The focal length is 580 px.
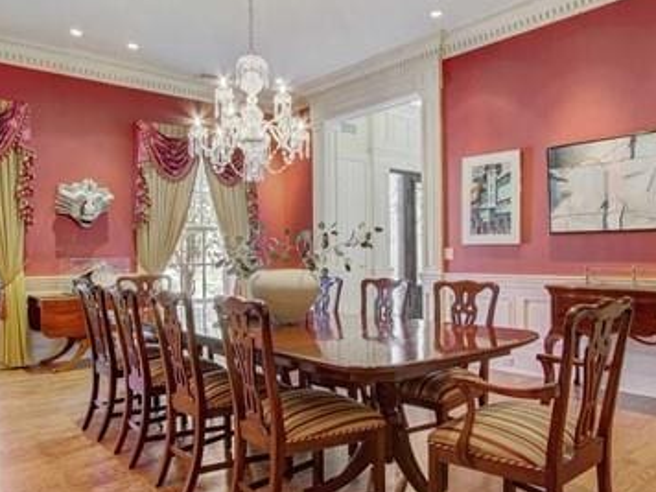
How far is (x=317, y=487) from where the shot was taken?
256cm

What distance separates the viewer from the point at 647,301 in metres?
3.63

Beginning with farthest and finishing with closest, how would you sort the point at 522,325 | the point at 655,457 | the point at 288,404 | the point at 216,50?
the point at 216,50
the point at 522,325
the point at 655,457
the point at 288,404

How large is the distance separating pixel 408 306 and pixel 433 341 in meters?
1.18

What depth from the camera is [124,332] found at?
333cm

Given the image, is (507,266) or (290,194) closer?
(507,266)

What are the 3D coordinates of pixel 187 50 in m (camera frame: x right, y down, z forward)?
(-1.42, -1.98, 6.09)

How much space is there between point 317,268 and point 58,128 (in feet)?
12.9

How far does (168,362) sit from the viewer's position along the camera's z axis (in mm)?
2936

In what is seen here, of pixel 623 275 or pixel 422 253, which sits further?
pixel 422 253

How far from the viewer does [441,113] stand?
562 cm

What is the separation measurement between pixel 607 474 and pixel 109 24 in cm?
531

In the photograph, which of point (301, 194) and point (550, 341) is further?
point (301, 194)

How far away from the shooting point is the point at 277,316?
3.31 m

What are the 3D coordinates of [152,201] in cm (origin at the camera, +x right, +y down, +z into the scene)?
(-194, -48, 664)

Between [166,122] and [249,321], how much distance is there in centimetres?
521

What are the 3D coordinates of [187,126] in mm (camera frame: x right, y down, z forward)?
(-1633, -1397, 7005)

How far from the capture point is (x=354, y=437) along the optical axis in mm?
2261

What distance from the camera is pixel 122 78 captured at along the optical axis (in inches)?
257

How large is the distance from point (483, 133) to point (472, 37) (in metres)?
0.89

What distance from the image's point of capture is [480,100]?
17.4 feet

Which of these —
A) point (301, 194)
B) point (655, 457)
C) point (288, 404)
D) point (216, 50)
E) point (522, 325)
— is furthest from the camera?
point (301, 194)

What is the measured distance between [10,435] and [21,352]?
7.29 ft
